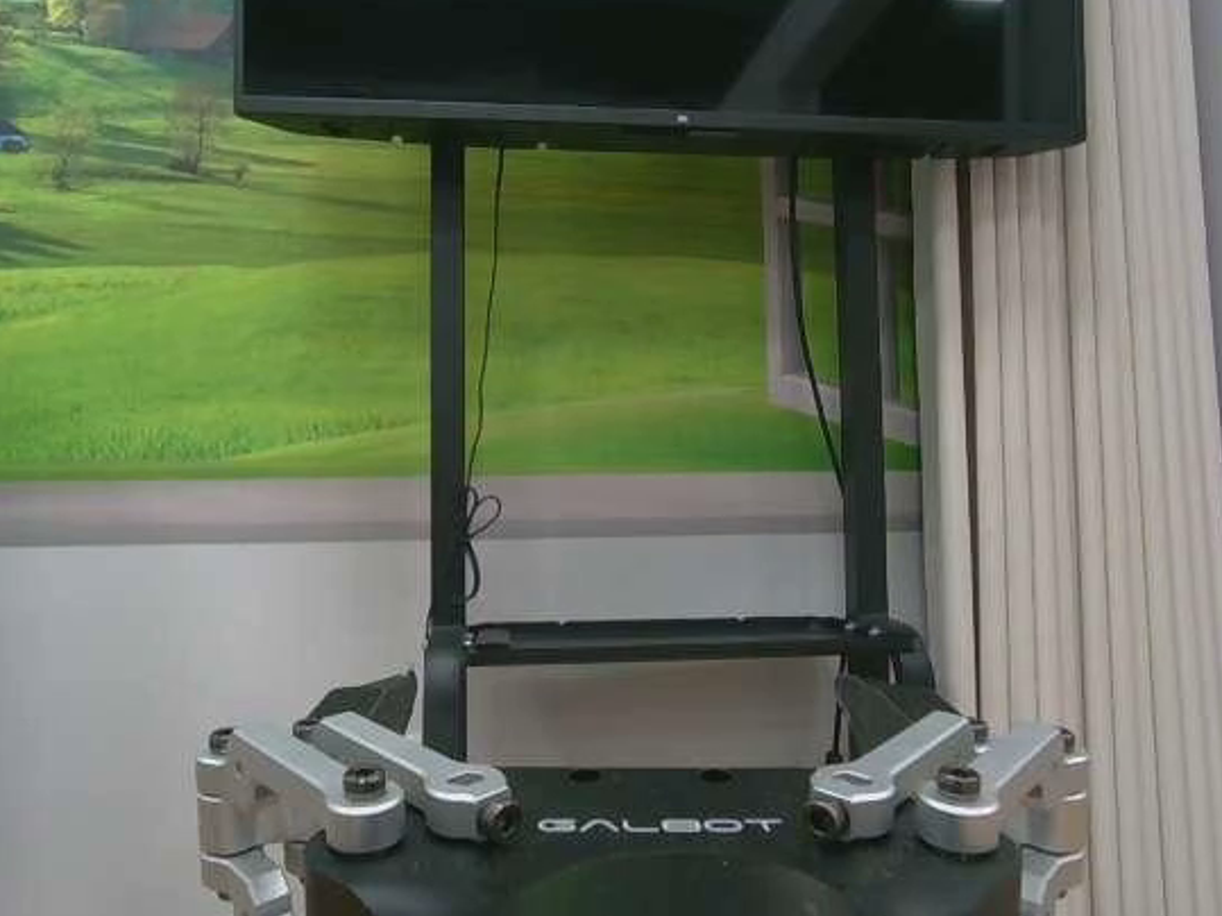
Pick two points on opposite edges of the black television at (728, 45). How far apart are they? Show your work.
Real size ≈ 94.7 cm
Opposite edges: (239, 45), (1082, 45)
Size in the image = 1082 - 239 = 843 px
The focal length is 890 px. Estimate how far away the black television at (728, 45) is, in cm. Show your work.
Distance from the camera = focal length · real size / size in the image = 890 · 94.7 / 843 = 100.0 cm
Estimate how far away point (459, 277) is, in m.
1.062
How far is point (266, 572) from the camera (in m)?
1.168
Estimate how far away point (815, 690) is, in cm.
120.0
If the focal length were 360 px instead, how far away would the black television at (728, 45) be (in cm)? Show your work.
Distance from the camera = focal length · real size / size in the image = 360 · 94.7 / 843 = 40.4 cm
